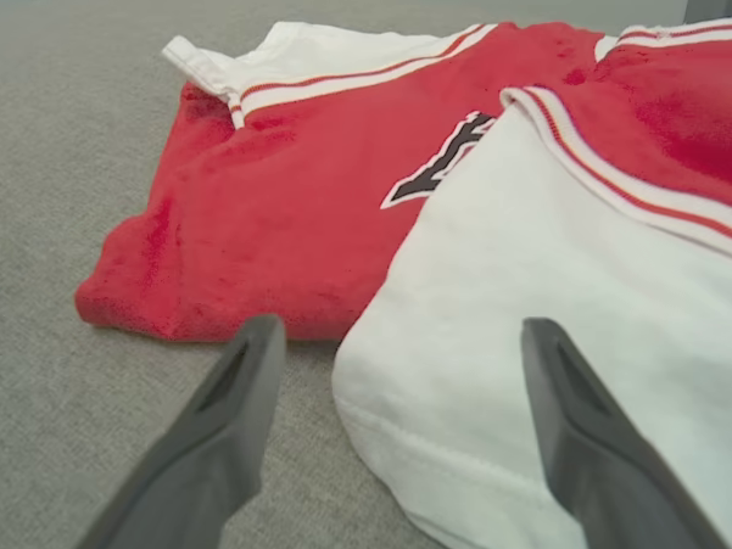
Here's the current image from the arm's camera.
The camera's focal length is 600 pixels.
Prompt: From this vantage point, how far off is the garment at pixel (576, 214), in cm? Round it.
Response: 15 centimeters

Prompt: From this vantage point, how far off is pixel (292, 263), in cm? Round it.
Response: 18 centimeters

Prompt: From this vantage point, how far off is pixel (52, 336), in cm? Round it.
Response: 21 centimeters

